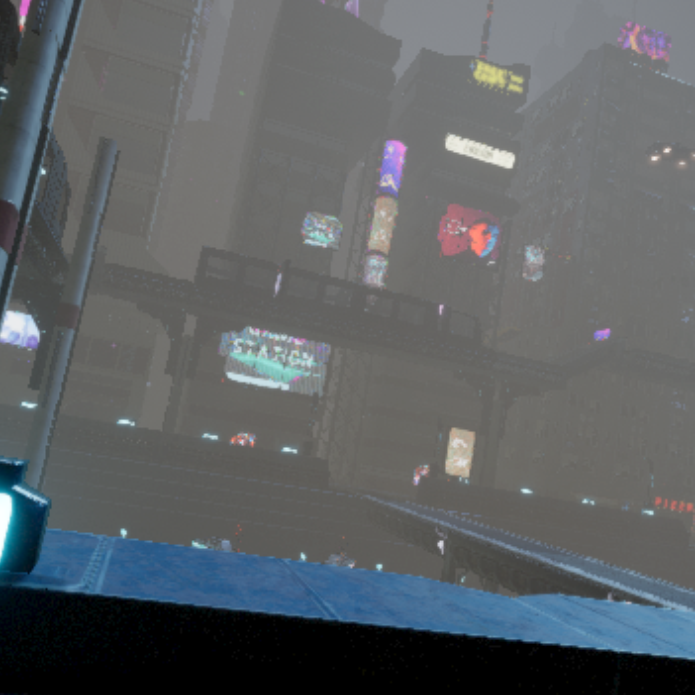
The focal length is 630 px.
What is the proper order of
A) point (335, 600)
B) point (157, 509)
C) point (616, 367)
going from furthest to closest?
point (616, 367)
point (157, 509)
point (335, 600)

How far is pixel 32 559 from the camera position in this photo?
2229mm

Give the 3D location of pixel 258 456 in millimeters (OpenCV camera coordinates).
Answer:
(-6302, 7682, 44261)

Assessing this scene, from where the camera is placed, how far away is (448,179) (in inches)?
2462

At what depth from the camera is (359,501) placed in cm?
4532

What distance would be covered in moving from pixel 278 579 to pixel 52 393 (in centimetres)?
2743

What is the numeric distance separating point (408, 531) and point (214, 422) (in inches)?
869

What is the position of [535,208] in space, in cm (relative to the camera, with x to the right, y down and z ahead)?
(2199, -1622, 7551)

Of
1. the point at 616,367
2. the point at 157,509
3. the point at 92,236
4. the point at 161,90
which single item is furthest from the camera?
the point at 161,90

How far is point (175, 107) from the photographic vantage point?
63.2 m

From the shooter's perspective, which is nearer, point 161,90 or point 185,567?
point 185,567

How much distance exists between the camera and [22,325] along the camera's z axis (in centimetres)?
5351

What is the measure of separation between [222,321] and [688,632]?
1789 inches

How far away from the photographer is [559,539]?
50.0 m

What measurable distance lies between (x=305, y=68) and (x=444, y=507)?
138 feet

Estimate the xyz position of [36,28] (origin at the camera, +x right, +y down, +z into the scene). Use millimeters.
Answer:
(-7523, -7697, 15113)

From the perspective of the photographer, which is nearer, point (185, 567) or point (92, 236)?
point (185, 567)

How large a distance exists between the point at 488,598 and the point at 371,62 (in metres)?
66.3

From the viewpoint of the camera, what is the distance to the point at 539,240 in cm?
7332

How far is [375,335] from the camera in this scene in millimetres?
47883

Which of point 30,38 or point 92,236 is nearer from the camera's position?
point 30,38

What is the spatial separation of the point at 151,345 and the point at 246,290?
52.7 feet

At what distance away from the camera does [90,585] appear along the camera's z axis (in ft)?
7.81
